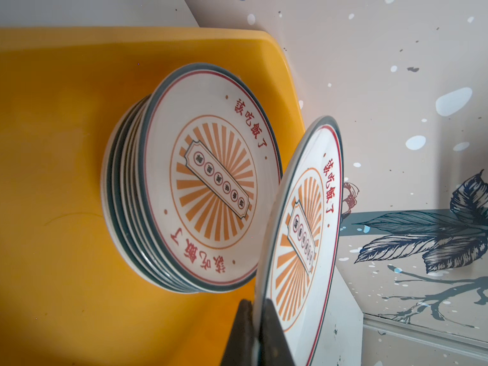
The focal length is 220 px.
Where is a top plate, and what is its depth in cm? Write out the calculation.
Position in the image: (209, 161)
Endpoints: (178, 271), (232, 75)
Apparent size = √((232 - 178)² + (271 - 75)²) = 203 px
Real size ≈ 16.3 cm
Depth = focal length · real size / apparent size = 220 · 16.3 / 203 = 17.7 cm
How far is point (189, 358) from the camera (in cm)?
19.4
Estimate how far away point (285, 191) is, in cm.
9.3
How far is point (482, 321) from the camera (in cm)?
60.0
